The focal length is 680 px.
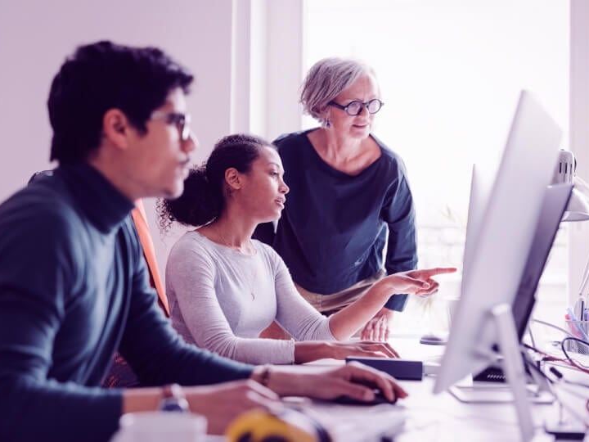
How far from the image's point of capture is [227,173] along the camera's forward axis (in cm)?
205

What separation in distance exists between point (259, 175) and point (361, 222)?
2.05ft

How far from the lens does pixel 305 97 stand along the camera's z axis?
8.63 feet

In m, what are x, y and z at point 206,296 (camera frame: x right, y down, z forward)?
(-0.22, 0.19, 1.69)

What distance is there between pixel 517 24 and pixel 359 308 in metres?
1.80

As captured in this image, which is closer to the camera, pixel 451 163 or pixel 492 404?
pixel 492 404

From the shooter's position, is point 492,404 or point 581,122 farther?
point 581,122

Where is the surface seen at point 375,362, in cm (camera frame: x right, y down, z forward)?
(17, 29, 140)

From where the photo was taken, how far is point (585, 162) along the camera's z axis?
2.94 metres

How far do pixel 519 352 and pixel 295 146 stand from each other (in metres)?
1.74

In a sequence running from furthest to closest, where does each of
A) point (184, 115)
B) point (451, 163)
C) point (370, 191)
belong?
point (451, 163)
point (370, 191)
point (184, 115)

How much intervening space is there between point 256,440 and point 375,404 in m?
0.53

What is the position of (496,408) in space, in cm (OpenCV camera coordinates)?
(35, 33, 120)

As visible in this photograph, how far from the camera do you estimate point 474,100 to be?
314 cm

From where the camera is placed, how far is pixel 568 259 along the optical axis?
2.96 meters

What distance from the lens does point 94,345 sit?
43.2 inches

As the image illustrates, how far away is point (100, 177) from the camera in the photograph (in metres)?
1.09

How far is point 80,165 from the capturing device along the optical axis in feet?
3.59

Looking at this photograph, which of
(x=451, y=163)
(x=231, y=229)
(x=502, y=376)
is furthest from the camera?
(x=451, y=163)

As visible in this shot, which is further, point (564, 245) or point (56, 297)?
point (564, 245)

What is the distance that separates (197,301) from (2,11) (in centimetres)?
202

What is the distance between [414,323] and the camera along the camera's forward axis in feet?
10.4

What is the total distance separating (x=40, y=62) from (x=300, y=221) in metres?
1.41
